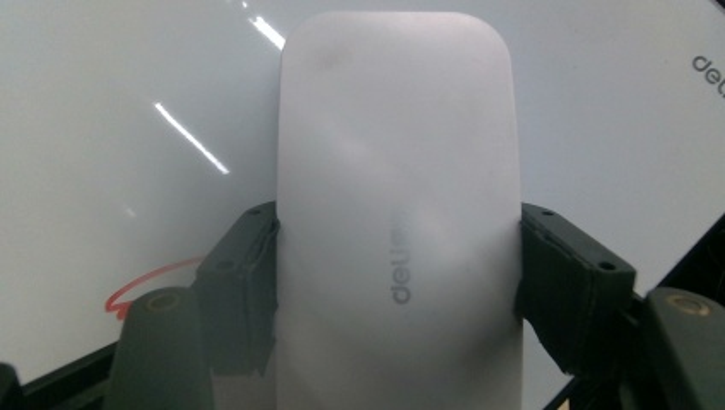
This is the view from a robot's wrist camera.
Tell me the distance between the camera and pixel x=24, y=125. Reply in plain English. The distance from the camera to pixel x=24, y=125 is 12 cm.
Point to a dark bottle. This photo doesn't show any dark bottle.
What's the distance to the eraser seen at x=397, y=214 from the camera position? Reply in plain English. The camera depth at the eraser seen at x=397, y=214 is 9 cm.
